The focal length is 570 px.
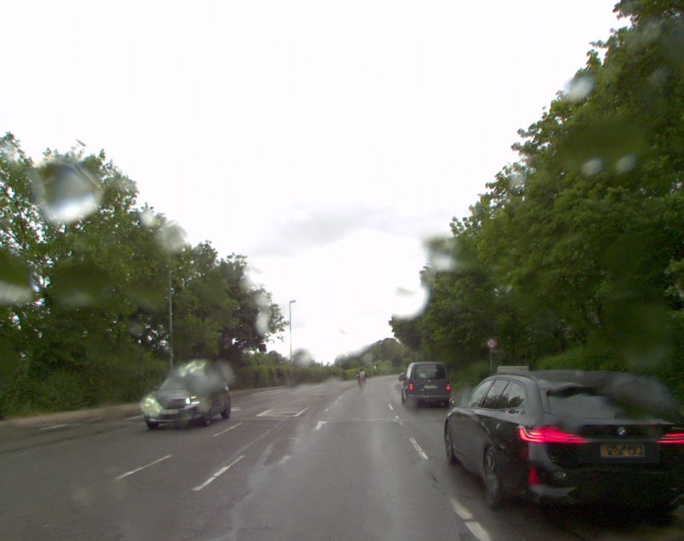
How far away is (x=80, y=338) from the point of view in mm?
25237

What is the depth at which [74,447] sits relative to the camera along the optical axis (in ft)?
37.7

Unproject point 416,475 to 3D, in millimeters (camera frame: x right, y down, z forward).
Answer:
(1052, 2917, 7974)

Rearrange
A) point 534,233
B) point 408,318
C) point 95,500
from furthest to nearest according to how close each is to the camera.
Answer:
point 408,318, point 534,233, point 95,500

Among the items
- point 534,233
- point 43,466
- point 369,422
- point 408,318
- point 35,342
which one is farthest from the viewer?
point 408,318

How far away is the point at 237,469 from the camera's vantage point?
8.46 m

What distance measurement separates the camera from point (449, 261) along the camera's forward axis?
1558 inches

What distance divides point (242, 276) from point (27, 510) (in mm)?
46184

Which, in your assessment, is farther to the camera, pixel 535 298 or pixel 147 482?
pixel 535 298

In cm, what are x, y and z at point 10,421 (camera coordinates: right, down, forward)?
(-1204, 535, 1926)

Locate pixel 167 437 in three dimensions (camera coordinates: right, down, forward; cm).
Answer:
(-426, 396, 1313)

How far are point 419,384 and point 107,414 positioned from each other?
12.6 meters

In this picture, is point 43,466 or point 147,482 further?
point 43,466

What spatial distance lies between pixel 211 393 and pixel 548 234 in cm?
1110

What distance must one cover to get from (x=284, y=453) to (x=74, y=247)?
55.9ft

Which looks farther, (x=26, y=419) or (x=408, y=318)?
(x=408, y=318)

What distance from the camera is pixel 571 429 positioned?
4.71 meters

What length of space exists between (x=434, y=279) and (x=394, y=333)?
27.3 meters

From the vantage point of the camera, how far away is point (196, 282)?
4043cm

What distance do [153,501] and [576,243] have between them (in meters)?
12.2

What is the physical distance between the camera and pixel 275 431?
44.8ft

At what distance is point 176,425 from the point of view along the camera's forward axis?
49.6ft

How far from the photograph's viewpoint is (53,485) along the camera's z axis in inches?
280
